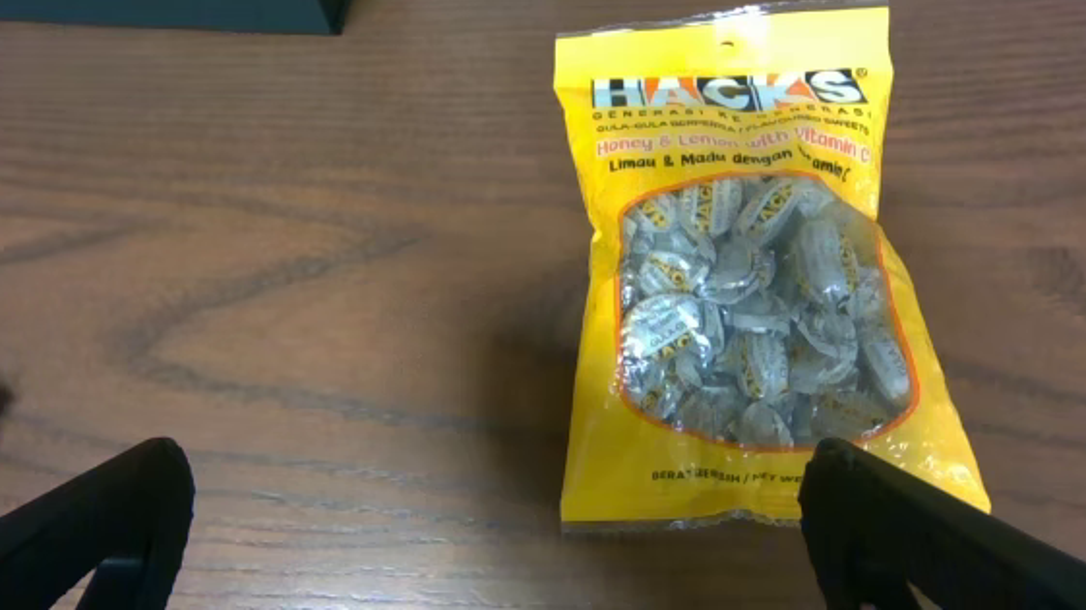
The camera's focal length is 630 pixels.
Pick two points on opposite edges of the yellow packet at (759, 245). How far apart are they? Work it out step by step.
Actual span: about 16.8 cm
Edges: (745, 8), (776, 522)
Span in the image = sqrt((776 - 745)^2 + (522 - 8)^2) = 515 px
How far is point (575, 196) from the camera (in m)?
0.23
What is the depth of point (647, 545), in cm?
18.4
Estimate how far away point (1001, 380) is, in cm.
19.3
